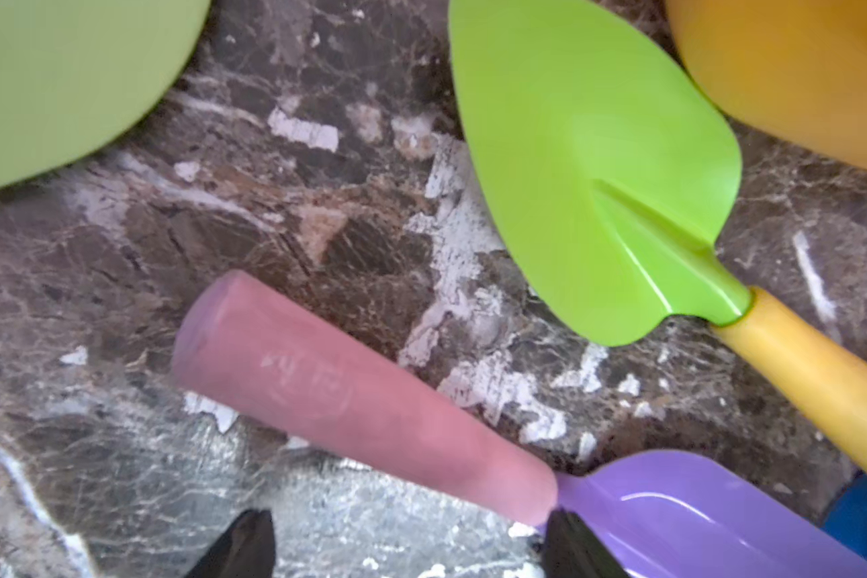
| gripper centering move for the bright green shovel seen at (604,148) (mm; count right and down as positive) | (+54, -62) |
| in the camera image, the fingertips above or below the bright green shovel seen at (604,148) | below |
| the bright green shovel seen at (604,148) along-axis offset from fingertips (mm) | 63 |
